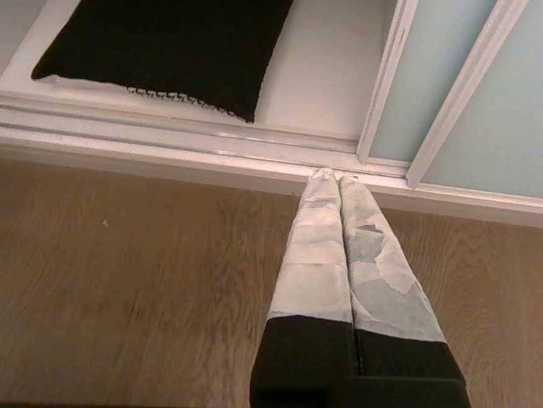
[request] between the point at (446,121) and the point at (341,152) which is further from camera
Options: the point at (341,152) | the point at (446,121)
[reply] the point at (341,152)
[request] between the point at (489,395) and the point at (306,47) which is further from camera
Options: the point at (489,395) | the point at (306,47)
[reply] the point at (306,47)
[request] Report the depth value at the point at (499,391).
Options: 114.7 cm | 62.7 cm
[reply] 62.7 cm
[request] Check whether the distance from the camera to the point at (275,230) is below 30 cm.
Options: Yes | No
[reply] No
